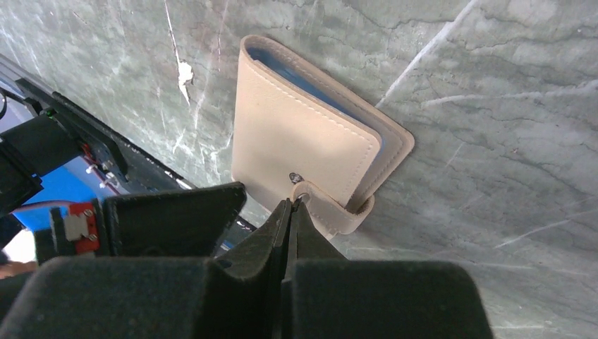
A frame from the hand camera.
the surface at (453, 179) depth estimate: 12.1 cm
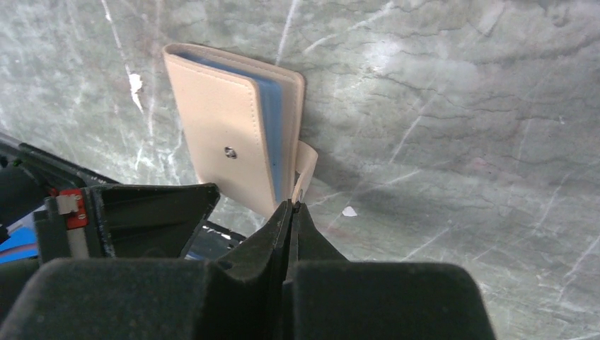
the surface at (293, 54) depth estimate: 15.3 cm
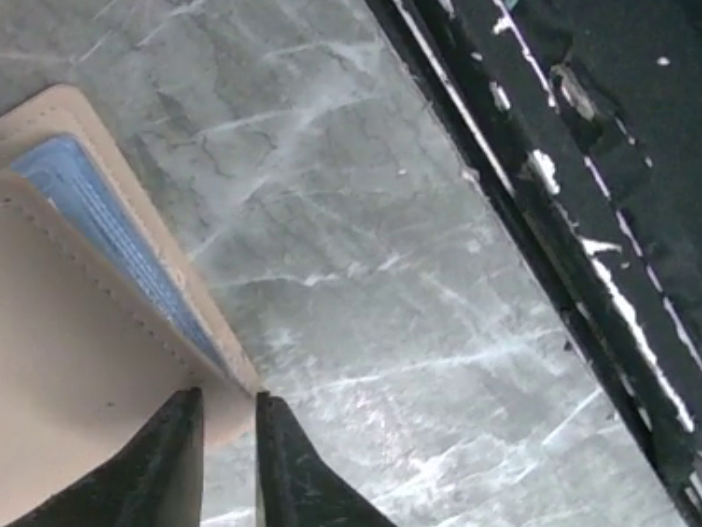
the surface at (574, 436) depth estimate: 18.9 cm
